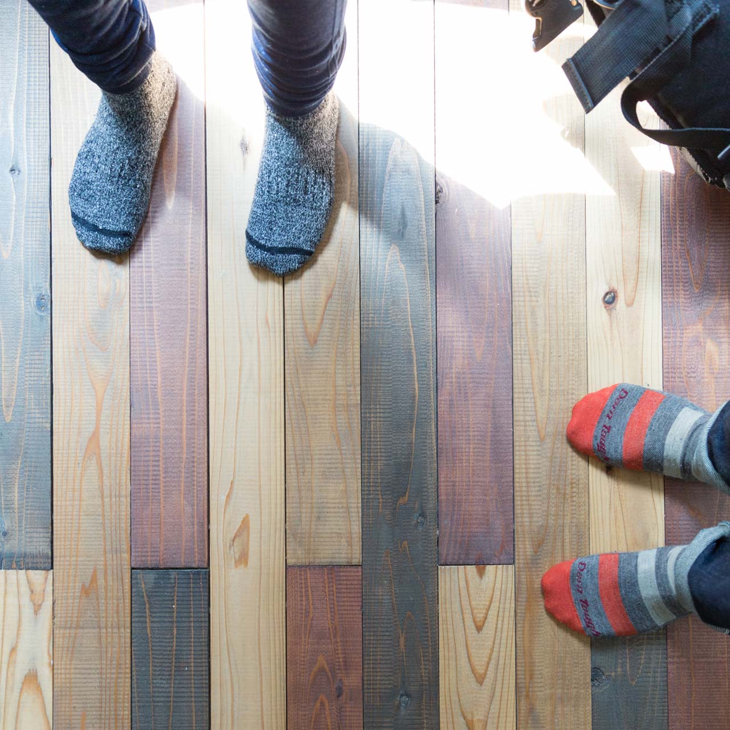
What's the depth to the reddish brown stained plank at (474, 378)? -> approx. 1138 millimetres
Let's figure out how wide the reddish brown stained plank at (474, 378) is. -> approx. 90 millimetres
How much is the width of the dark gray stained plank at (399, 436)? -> approx. 90 millimetres
